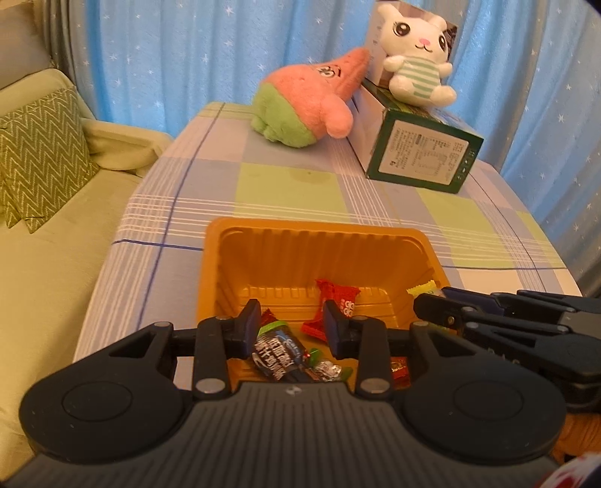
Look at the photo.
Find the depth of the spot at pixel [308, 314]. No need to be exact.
26 centimeters

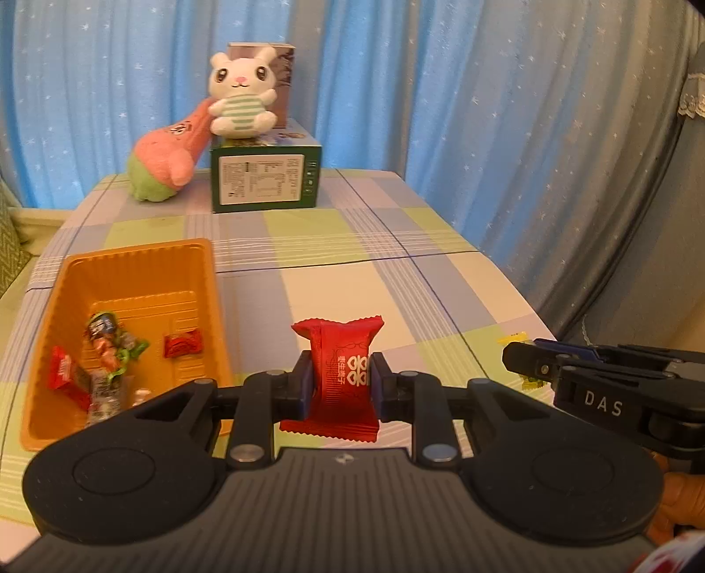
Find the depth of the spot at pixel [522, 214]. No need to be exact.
105 centimeters

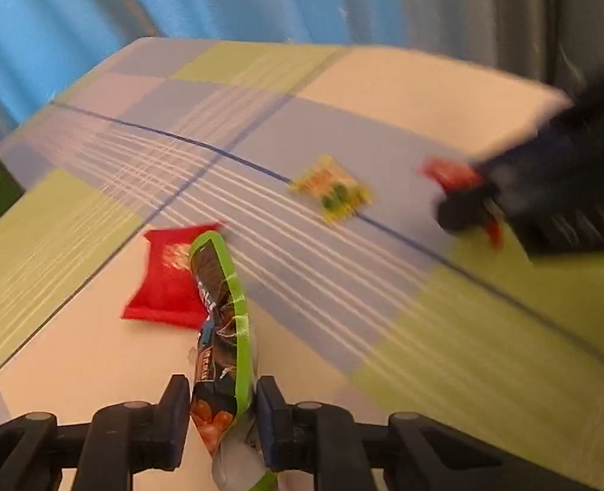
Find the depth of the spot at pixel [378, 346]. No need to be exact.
19 centimeters

